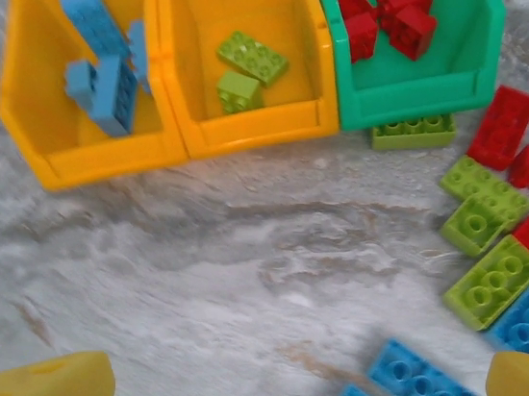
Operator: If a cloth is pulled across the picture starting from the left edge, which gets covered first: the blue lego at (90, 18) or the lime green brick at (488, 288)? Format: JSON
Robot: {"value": "the blue lego"}
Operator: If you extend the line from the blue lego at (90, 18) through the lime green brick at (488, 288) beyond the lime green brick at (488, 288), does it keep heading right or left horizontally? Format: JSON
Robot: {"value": "right"}
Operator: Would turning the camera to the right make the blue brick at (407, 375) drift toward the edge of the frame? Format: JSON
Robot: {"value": "no"}
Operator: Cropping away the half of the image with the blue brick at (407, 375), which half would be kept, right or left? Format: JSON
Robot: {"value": "left"}
